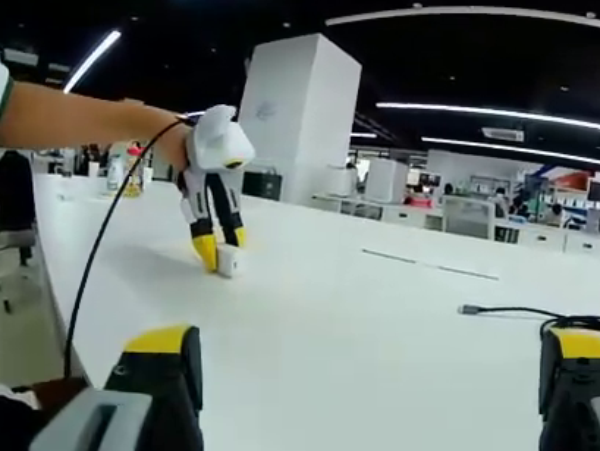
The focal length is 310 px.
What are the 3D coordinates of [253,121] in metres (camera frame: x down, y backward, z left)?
(-1.240, -3.603, 0.608)

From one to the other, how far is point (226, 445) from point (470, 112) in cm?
532.6

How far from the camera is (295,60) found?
128.45 inches

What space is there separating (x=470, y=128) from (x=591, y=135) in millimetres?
2421

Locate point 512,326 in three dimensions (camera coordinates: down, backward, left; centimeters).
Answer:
(12.8, -29.0, -24.2)

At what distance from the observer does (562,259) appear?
70.6 centimetres

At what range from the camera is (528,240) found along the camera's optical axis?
1.937m

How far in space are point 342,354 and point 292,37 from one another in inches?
153.23

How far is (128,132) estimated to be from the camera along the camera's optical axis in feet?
1.177

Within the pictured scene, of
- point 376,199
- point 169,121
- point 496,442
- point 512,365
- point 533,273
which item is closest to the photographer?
point 496,442

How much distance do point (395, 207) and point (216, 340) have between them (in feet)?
8.242

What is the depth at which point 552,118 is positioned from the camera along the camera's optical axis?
3477mm

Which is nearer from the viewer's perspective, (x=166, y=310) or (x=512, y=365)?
(x=512, y=365)

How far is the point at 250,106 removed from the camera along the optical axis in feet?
11.933

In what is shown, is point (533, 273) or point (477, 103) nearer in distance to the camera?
point (533, 273)

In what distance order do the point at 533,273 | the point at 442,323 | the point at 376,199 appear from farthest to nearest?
1. the point at 376,199
2. the point at 533,273
3. the point at 442,323

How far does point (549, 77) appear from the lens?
2.622 meters

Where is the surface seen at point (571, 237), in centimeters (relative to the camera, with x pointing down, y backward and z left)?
(14.5, -172.2, -206.9)

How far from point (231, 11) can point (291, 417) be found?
389.4 centimetres

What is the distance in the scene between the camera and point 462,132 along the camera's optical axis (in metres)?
4.800

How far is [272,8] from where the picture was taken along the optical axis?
282.7 centimetres

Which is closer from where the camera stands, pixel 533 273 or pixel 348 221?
pixel 533 273

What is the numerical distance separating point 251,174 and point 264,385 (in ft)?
10.455
